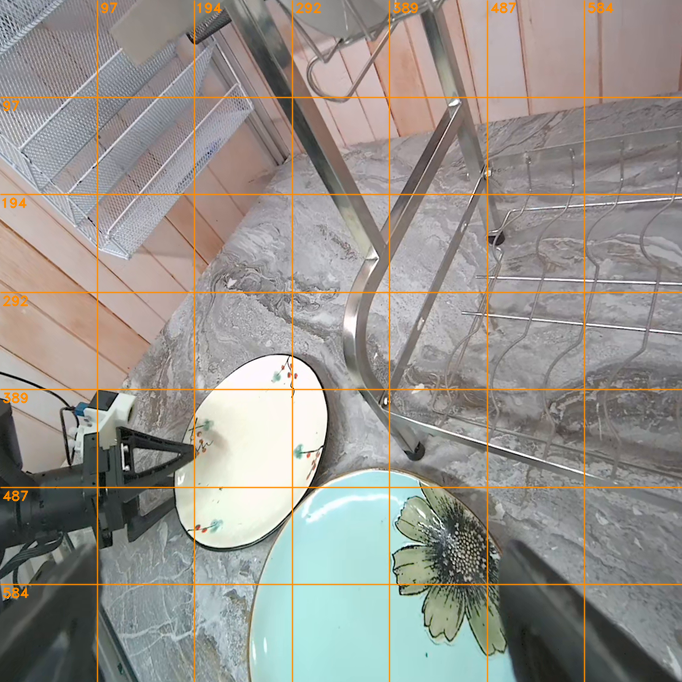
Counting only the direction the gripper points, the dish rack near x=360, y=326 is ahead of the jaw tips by 19 centimetres.
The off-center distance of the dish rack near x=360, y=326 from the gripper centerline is 4 centimetres right.
